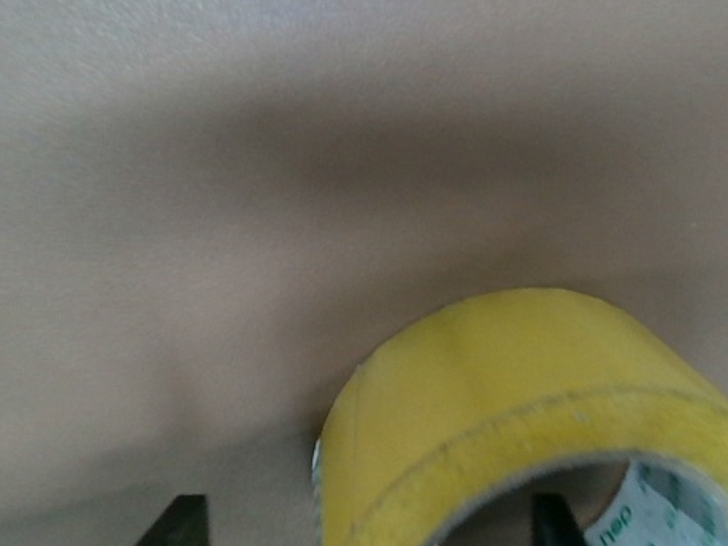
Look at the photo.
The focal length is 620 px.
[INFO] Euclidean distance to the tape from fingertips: 2.7in.
